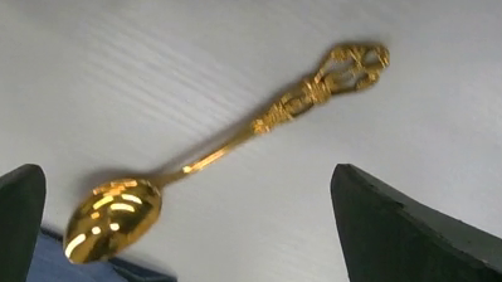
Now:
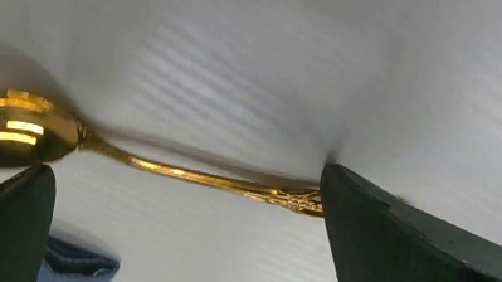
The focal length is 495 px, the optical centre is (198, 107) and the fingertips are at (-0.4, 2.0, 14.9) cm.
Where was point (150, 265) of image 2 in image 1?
[199, 276]
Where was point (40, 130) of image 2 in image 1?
[137, 199]
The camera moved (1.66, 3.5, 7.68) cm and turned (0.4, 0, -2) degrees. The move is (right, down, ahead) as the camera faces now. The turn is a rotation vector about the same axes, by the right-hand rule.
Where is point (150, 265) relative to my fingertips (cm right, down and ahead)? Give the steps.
Same point in image 1: (199, 276)
Lens distortion: small
With the camera's turn undone = (199, 276) rotated by (-0.4, 0, 2) degrees = (193, 280)
Shift in x = 193 − 150 = 43 px
Pixels from centre = 193 − 198 = -5 px
Depth = (focal length × move right − pixels from centre × move ahead) ÷ shift = (495 × 1.66 − (-5) × 7.68) ÷ 43 = (821.7 − (-38.4)) ÷ 43 = 860.1 ÷ 43 = 20.0 cm
Right of the camera = (x − centre x) × depth ÷ focal length = (150 − 198) × 20.0 ÷ 495 = -1.9 cm
Down from the camera = (y − centre y) × depth ÷ focal length = (265 − 107) × 20.0 ÷ 495 = 6.4 cm
From the fingertips = (right, down, depth) − fingertips = (-1.9, 6.4, 20.0) − (-0.4, 2.0, 14.9) = (-1.5, 4.4, 5.1) cm
Is that point where the fingertips would close? no
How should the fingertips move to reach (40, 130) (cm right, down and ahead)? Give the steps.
Same point in image 1: (137, 199)
Lens distortion: small
With the camera's turn undone = (137, 199) rotated by (-0.4, 0, 2) degrees = (134, 200)
Shift in x = 134 − 40 = 94 px
Pixels from centre = 134 − 198 = -64 px
Depth = (focal length × move right − pixels from centre × move ahead) ÷ shift = (495 × 1.66 − (-64) × 7.68) ÷ 94 = (821.7 − (-491.52)) ÷ 94 = 1313.22 ÷ 94 = 14.0 cm
Right of the camera = (x − centre x) × depth ÷ focal length = (40 − 198) × 14.0 ÷ 495 = -4.5 cm
Down from the camera = (y − centre y) × depth ÷ focal length = (130 − 107) × 14.0 ÷ 495 = 0.7 cm
From the fingertips = (right, down, depth) − fingertips = (-4.5, 0.7, 14.0) − (-0.4, 2.0, 14.9) = (-4.1, -1.3, -0.9) cm
Is that point where the fingertips would close? maybe
